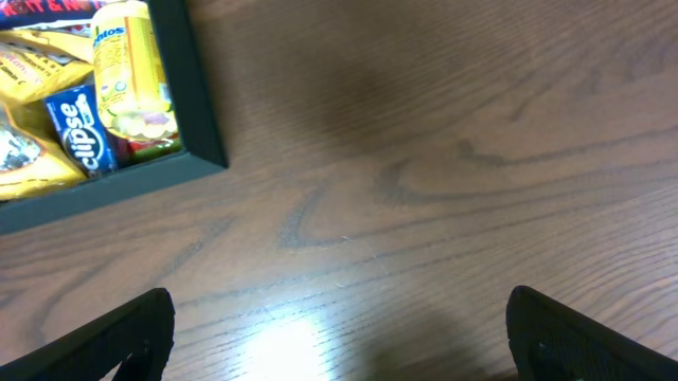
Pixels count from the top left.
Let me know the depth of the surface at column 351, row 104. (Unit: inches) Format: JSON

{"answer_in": 12}

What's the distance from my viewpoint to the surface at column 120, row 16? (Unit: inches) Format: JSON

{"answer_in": 9}

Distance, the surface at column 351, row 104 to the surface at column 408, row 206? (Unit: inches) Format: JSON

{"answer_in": 4}

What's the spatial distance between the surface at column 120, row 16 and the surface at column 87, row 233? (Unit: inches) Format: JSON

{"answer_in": 7}

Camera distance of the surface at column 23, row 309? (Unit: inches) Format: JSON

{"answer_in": 12}

